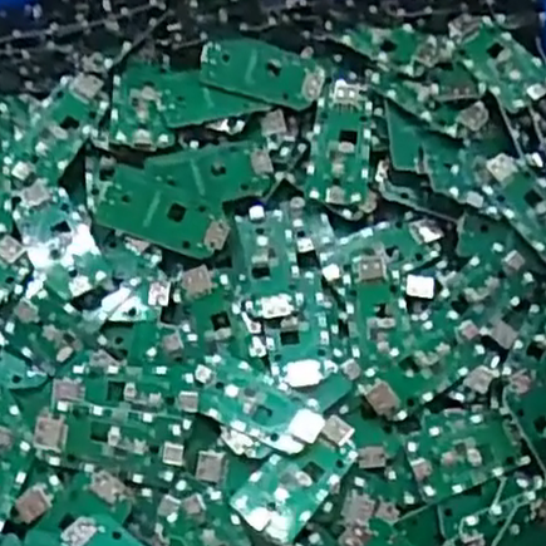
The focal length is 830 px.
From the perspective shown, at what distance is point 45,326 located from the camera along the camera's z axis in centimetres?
39.0

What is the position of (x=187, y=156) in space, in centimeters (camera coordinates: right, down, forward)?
(-4.4, -6.0, 43.2)

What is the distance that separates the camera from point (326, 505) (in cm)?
36.5

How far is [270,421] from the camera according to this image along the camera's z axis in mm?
381

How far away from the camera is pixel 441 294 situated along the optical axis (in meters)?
0.413

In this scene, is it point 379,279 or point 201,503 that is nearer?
point 201,503

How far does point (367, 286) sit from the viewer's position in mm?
412

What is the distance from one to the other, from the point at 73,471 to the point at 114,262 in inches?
4.03

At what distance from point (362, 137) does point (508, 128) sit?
0.076m

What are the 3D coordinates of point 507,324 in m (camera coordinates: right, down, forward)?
(0.118, 0.026, 0.415)

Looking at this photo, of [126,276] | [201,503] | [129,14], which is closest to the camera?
[201,503]

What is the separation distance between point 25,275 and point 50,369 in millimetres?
50

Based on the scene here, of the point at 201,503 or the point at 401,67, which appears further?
the point at 401,67

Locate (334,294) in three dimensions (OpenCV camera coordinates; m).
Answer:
(0.031, 0.011, 0.416)

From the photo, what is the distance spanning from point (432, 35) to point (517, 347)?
0.569 feet

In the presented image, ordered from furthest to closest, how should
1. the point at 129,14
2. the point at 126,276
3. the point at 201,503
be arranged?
1. the point at 129,14
2. the point at 126,276
3. the point at 201,503

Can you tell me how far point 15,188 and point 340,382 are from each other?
0.191m

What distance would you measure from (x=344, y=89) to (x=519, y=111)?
3.61 inches

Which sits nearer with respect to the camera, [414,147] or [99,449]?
[99,449]

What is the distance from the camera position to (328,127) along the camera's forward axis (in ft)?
1.454

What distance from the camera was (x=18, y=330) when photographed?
389 mm

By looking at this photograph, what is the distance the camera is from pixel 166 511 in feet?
1.184

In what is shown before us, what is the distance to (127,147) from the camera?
0.431m
